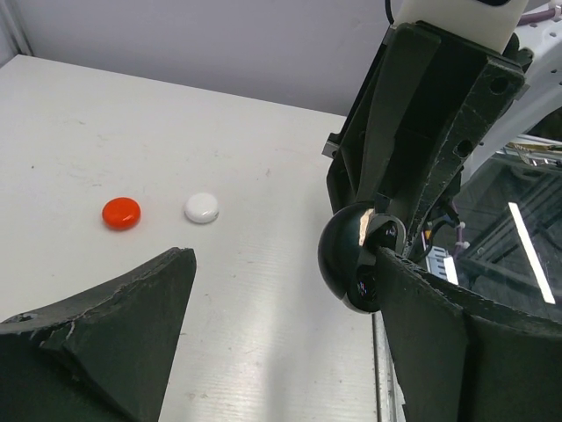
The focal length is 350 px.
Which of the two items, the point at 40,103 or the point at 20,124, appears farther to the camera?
the point at 40,103

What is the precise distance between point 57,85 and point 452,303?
0.763 meters

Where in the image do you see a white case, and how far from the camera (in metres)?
[201, 207], 0.492 metres

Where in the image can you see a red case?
[121, 213]

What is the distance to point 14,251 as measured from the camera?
425 millimetres

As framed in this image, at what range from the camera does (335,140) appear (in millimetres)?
237

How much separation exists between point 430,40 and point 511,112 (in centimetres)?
31.2

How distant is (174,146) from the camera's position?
0.582m

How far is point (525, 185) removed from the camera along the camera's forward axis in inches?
26.25

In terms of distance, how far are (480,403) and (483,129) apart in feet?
0.482

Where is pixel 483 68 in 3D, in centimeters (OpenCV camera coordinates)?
(9.9, -7.1, 16.6)

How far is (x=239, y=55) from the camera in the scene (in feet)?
2.225

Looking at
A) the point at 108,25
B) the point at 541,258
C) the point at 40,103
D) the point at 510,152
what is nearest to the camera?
the point at 541,258

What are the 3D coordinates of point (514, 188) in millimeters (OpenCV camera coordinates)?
(447, -50, 654)

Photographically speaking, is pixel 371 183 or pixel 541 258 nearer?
pixel 371 183

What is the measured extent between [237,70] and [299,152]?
0.772ft

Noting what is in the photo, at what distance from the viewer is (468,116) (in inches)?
6.80

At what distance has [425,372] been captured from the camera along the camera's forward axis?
94 mm

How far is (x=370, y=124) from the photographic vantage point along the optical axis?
18.0cm
